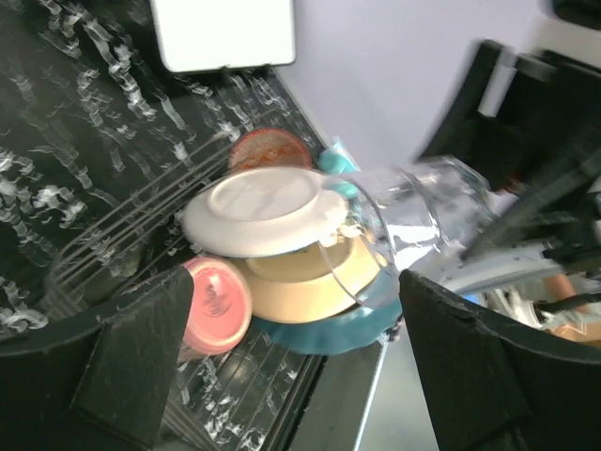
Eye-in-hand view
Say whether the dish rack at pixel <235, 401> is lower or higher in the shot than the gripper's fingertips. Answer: lower
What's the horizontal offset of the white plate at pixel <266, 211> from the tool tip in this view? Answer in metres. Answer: left by 0.041 metres
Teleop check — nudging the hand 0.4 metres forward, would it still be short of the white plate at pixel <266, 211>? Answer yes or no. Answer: no
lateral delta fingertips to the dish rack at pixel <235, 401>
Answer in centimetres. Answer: left by 8.2 centimetres
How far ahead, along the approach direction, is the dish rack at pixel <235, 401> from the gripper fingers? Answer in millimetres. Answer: roughly 49 millimetres
